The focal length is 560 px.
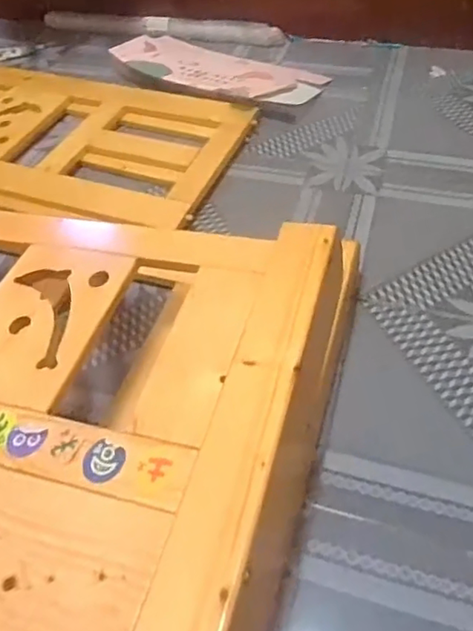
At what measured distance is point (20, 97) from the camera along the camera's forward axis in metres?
1.244

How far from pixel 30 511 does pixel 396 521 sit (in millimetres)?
395

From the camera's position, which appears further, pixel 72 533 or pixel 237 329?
pixel 237 329

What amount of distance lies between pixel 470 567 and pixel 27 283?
0.601 metres

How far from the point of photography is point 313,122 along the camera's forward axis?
3.730ft

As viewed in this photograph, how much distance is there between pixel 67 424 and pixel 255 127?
28.82 inches

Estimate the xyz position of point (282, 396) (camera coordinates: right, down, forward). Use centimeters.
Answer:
(4.6, 6.7, 56.7)

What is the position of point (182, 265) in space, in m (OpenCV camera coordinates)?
(-0.064, -0.068, 0.694)

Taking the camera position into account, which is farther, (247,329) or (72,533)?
(247,329)

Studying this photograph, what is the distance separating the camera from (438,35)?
4.025ft

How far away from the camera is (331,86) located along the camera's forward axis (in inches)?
47.03

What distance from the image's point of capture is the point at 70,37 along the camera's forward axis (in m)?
1.436

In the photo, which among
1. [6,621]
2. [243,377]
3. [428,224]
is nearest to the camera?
[6,621]

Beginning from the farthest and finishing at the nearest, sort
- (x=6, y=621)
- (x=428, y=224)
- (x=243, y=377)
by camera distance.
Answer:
1. (x=428, y=224)
2. (x=243, y=377)
3. (x=6, y=621)

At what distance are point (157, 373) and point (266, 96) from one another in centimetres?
72.5

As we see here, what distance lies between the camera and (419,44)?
1.246 m

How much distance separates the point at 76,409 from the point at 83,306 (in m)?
0.186

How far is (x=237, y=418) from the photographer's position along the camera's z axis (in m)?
0.569

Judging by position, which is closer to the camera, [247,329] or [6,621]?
[6,621]

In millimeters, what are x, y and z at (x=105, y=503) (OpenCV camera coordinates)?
(-109, 149, 550)

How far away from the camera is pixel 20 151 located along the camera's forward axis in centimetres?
114.0

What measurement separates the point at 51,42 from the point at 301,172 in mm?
885

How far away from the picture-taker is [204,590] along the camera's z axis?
49.5cm
